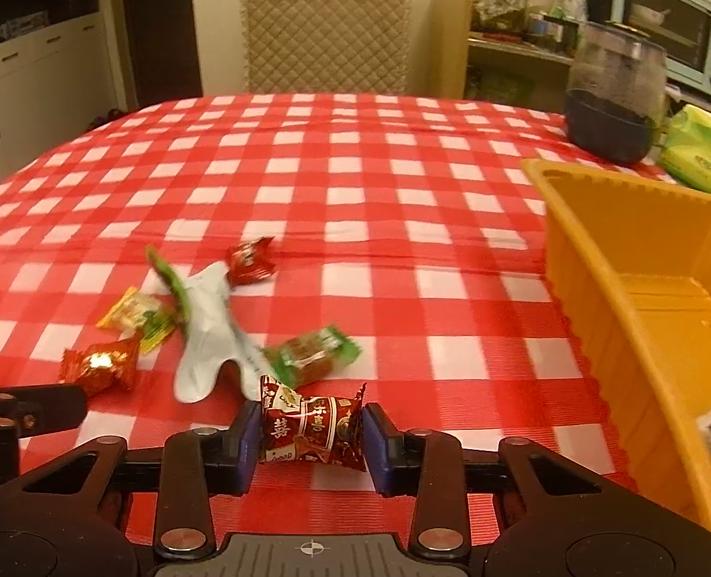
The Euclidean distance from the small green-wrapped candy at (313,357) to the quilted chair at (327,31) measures 104 centimetres.
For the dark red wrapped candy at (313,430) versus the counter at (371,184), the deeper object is the counter.
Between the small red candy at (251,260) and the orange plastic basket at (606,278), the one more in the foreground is the orange plastic basket.
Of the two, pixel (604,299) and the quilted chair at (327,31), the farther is the quilted chair at (327,31).
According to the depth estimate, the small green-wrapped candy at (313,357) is 19 centimetres from the camera.
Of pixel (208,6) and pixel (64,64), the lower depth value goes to pixel (208,6).
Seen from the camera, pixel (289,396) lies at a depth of 14 centimetres.
